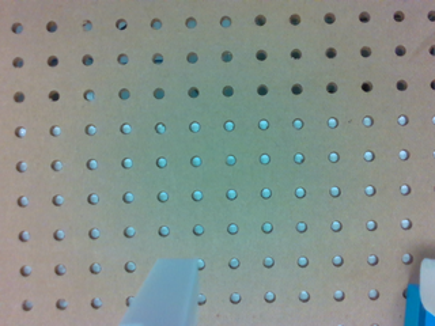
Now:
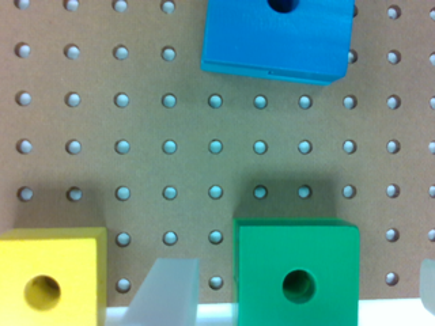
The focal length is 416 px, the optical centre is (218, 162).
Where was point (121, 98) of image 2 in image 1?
out of view
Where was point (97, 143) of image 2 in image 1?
out of view
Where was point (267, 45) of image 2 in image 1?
out of view
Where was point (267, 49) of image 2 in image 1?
out of view
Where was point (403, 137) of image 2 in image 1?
out of view
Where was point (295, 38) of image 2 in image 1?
out of view
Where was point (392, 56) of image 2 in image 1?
out of view
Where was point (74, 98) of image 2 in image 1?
out of view
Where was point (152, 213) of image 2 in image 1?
out of view
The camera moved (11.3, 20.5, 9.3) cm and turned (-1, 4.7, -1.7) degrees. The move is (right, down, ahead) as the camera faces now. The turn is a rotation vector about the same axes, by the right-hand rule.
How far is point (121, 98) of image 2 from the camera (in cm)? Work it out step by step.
In image 1: out of view, so can't triangulate
Estimated depth: about 22.8 cm
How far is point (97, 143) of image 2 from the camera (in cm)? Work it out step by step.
In image 1: out of view, so can't triangulate
Estimated depth: about 22.5 cm
